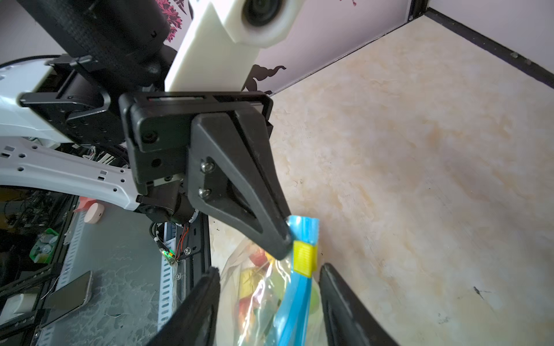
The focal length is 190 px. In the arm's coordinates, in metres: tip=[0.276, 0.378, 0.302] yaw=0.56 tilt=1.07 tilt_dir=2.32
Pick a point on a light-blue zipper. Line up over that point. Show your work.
Light-blue zipper: pixel (297, 299)
Going straight down, the gripper lands at: (323, 291)
Error right in the picture ≈ 0.013 m (measured parallel to the ground, though from here the point appears left of the landing spot)
Error up in the picture ≈ -0.009 m
Picture right, in the arm's axes = (cos(yaw), sin(yaw)) = (cos(0.56), sin(0.56)) = (0.847, 0.531)
Picture up, in the arm's axes = (-sin(yaw), cos(yaw)) = (-0.531, 0.847)
Move = error right · picture right + error up · picture up = 0.013 · (0.847, 0.531) + (-0.009) · (-0.531, 0.847) = (0.016, -0.001) m
Target = tip + move = (0.276, 0.378) + (0.016, -0.001) = (0.292, 0.377) m
Distance to move = √(0.016² + (-0.001)²) = 0.016 m
Lined up before the move (within 0.02 m)? 0.016 < 0.02, so yes
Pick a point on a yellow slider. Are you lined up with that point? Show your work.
Yellow slider: pixel (304, 257)
Going straight down, the gripper lands at: (323, 291)
Error right in the picture ≈ 0.019 m (measured parallel to the ground, though from here the point appears left of the landing spot)
Error up in the picture ≈ 0.006 m
Picture right, in the arm's axes = (cos(yaw), sin(yaw)) = (cos(0.56), sin(0.56)) = (0.847, 0.531)
Picture up, in the arm's axes = (-sin(yaw), cos(yaw)) = (-0.531, 0.847)
Move = error right · picture right + error up · picture up = 0.019 · (0.847, 0.531) + 0.006 · (-0.531, 0.847) = (0.013, 0.015) m
Target = tip + move = (0.276, 0.378) + (0.013, 0.015) = (0.289, 0.393) m
Distance to move = √(0.013² + 0.015²) = 0.01985 m
Lined up (within 0.02 m)? 0.01985 < 0.02, so yes
